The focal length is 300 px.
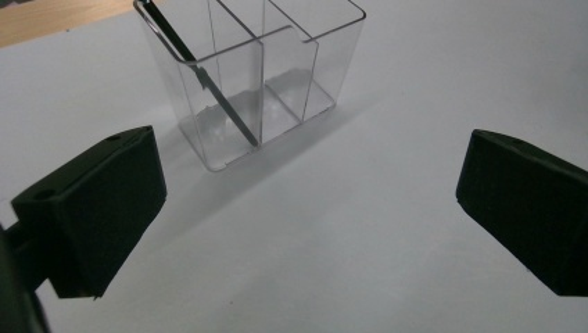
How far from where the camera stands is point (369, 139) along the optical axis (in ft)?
0.83

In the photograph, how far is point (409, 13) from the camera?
0.36 meters

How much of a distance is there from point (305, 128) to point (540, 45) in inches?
12.48

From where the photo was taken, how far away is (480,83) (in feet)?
1.00

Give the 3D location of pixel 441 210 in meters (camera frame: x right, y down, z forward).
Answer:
(0.111, 0.033, 0.225)

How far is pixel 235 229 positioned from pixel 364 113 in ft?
0.50

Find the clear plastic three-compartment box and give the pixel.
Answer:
(255, 77)

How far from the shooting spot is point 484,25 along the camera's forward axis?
0.36 metres

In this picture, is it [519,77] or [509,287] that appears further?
[519,77]

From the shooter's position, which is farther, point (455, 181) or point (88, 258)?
point (455, 181)

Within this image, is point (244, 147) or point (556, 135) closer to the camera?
point (244, 147)

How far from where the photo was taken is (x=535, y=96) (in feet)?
0.99

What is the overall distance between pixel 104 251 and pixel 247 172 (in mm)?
162

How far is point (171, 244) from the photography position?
7.59 inches

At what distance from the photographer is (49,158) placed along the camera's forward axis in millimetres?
214

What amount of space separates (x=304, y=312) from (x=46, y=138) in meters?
0.22

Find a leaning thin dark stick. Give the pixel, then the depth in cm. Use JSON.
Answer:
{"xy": [210, 83], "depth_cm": 15.1}

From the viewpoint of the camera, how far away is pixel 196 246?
0.19 metres

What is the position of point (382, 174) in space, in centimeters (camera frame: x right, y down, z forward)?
(6.9, 0.6, 23.7)
